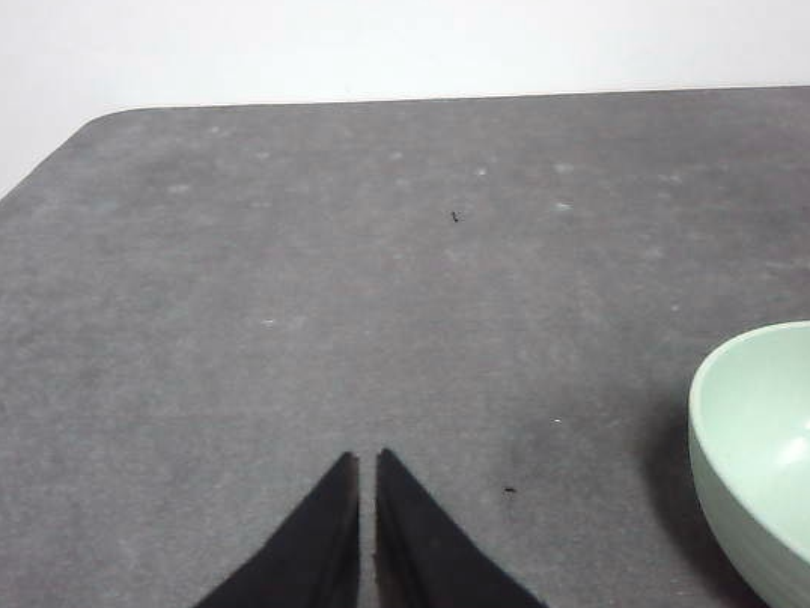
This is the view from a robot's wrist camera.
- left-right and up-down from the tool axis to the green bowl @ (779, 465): 159 millimeters to the right and 80 millimeters down
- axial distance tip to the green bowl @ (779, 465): 124 millimeters
